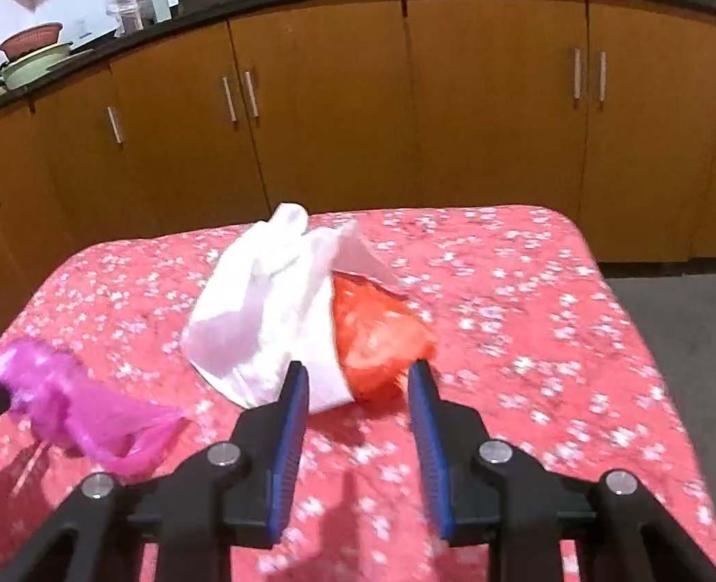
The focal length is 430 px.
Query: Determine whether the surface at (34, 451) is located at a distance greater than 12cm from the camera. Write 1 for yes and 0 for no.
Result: 1
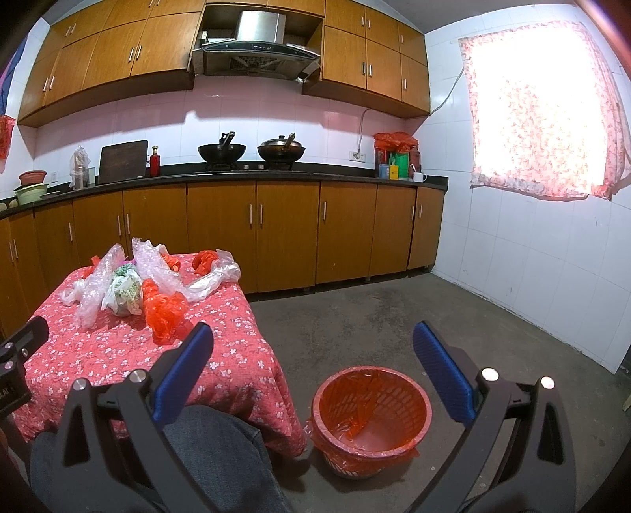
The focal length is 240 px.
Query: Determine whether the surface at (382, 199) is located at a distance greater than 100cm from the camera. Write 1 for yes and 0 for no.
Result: 1
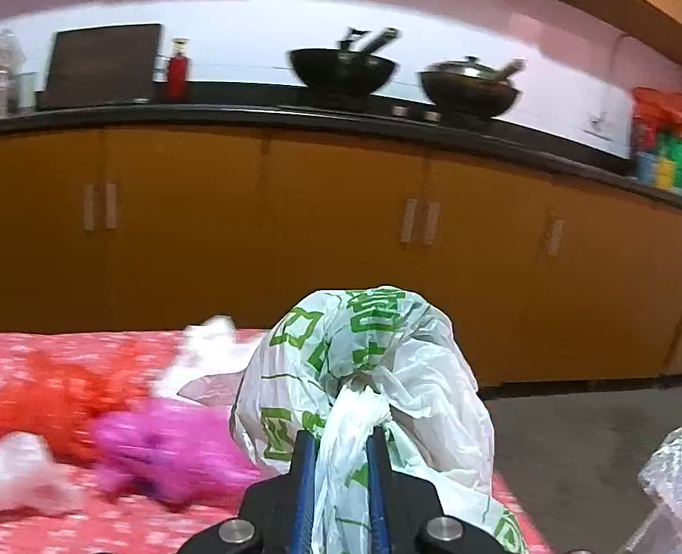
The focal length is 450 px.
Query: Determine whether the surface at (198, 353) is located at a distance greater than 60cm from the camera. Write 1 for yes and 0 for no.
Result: 0
